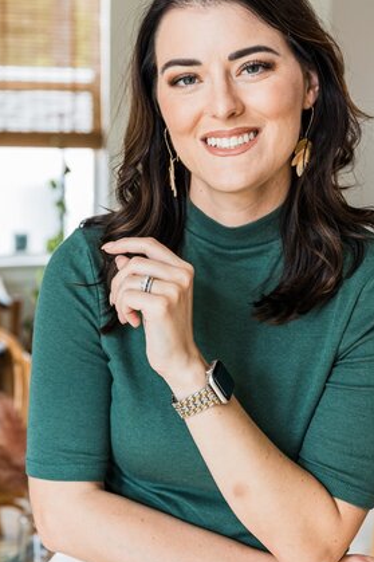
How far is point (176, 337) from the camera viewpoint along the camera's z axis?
1.14 m

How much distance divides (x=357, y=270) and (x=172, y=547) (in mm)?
389

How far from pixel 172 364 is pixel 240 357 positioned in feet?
0.50

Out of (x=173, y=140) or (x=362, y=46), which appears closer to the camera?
(x=173, y=140)

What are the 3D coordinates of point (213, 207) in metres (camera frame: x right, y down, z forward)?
(0.03, -0.09, 1.32)

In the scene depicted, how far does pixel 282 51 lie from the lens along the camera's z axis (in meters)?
1.25

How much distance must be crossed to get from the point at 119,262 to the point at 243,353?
0.19m

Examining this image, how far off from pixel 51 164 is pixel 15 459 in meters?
4.58

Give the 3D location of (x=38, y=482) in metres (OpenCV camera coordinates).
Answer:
(-0.18, 0.24, 1.28)

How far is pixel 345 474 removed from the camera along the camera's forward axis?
3.98 ft

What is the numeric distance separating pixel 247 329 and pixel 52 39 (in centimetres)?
570

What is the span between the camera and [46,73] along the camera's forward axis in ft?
22.1

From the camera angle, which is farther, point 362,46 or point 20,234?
point 20,234

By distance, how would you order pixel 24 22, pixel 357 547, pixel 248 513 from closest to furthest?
pixel 248 513 < pixel 357 547 < pixel 24 22

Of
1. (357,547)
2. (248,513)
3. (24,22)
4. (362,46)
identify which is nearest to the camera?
(248,513)

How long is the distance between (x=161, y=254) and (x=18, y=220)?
581cm

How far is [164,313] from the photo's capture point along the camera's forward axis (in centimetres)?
114

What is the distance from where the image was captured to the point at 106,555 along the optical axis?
1.26 meters

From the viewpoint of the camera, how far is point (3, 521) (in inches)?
171

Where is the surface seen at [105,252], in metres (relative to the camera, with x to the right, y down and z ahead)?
(-0.10, -0.03, 1.30)

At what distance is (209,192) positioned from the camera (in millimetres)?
1313

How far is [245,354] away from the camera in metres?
1.28
